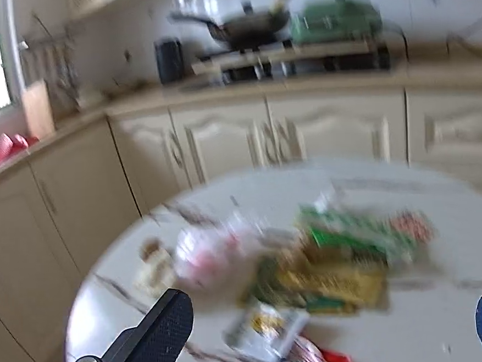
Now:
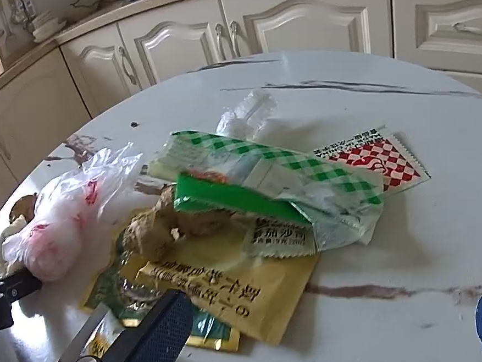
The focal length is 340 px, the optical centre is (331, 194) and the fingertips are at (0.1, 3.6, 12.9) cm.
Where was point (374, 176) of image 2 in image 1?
[409, 233]
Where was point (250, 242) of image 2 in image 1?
[351, 262]
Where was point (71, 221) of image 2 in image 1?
[225, 255]
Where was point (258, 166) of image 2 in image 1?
[352, 225]
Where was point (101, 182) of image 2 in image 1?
[242, 234]
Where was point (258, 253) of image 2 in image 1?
[356, 267]
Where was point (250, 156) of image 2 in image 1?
[346, 220]
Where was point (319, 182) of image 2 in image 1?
[383, 233]
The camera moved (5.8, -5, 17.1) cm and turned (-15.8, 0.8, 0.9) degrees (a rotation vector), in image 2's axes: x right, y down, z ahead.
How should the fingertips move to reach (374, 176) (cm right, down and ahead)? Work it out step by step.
In image 1: (409, 233)
Lens distortion: too large to triangulate
Depth by eye ≈ 20.8 cm
Right of the camera = (x − centre x) × depth ÷ focal length = (374 − 331) × 20.8 ÷ 340 = 2.6 cm
Down from the camera = (y − centre y) × depth ÷ focal length = (176 − 194) × 20.8 ÷ 340 = -1.1 cm
Offset = (right, down, depth) − fingertips = (2.6, -1.1, 20.8) − (0.1, 3.6, 12.9) = (2.5, -4.7, 7.9) cm
Between the fingers? no
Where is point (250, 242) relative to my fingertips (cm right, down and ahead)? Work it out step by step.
In image 1: (351, 262)
Lens distortion: small
With the camera's turn undone = (351, 262) rotated by (15.8, -0.8, -0.9) degrees = (346, 167)
Shift in x = 346 − 250 = 96 px
Pixels from centre = 346 − 331 = 15 px
Depth = (focal length × move right − pixels from centre × move ahead) ÷ shift = (340 × 5.8 − 15 × 17.1) ÷ 96 = (1972 − 256.5) ÷ 96 = 1715.5 ÷ 96 = 17.9 cm
Right of the camera = (x − centre x) × depth ÷ focal length = (250 − 331) × 17.9 ÷ 340 = -4.3 cm
Down from the camera = (y − centre y) × depth ÷ focal length = (242 − 194) × 17.9 ÷ 340 = 2.5 cm
Offset = (right, down, depth) − fingertips = (-4.3, 2.5, 17.9) − (0.1, 3.6, 12.9) = (-4.4, -1.1, 5.0) cm
Between the fingers? no
